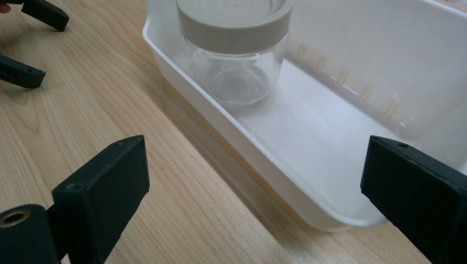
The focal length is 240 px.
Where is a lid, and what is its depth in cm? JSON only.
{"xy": [230, 26], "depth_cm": 13.9}
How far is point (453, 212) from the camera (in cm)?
6.0
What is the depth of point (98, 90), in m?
0.233
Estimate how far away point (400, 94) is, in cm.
19.2
